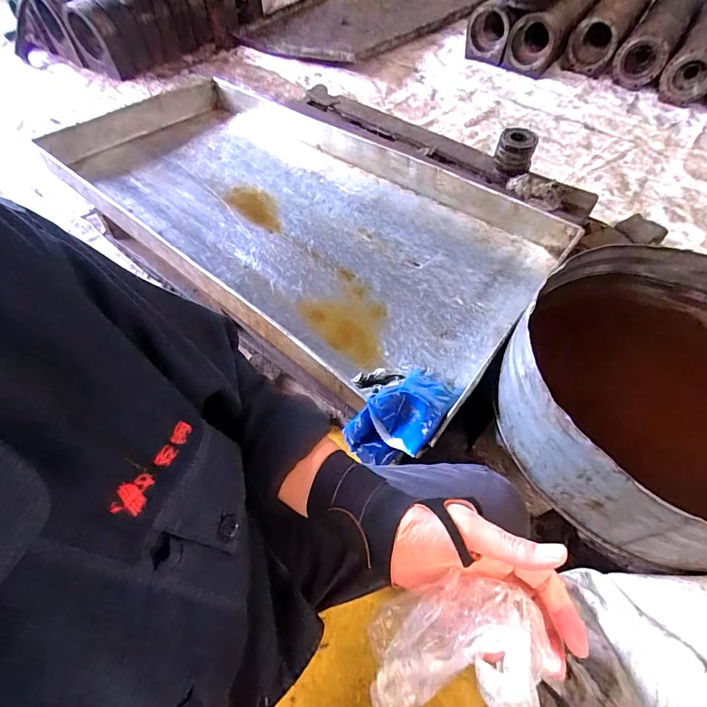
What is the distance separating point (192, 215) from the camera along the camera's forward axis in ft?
3.780

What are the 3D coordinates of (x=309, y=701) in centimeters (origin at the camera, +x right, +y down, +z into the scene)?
(-7.3, 58.0, 65.9)

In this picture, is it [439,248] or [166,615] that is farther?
[439,248]

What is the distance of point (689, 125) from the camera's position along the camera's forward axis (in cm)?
124.5

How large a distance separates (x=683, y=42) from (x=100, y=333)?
174.5 centimetres

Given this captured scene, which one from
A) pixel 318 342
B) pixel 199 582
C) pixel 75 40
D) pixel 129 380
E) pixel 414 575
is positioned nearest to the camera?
pixel 129 380

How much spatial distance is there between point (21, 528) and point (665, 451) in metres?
1.037

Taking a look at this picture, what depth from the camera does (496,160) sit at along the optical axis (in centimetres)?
110.7

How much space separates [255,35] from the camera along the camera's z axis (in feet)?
7.324

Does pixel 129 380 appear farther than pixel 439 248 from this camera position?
No

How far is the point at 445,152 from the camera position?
1207 mm

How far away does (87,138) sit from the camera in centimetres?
125.2

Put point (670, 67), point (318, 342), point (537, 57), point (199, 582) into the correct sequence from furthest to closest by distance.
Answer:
point (537, 57), point (670, 67), point (318, 342), point (199, 582)

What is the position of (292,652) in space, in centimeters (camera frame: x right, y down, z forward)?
(-5.8, 28.5, 37.6)

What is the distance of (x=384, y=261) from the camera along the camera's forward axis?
3.289 feet

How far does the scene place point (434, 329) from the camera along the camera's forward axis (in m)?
0.897

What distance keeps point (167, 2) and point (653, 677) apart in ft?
9.433

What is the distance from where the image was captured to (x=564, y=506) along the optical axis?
624 millimetres

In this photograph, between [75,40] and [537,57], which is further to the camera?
[75,40]

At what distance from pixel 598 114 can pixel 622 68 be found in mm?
150

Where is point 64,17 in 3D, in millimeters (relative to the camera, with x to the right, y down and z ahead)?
(-1274, -1478, 1741)

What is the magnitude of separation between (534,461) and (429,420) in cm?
17.7

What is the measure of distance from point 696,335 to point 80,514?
985mm
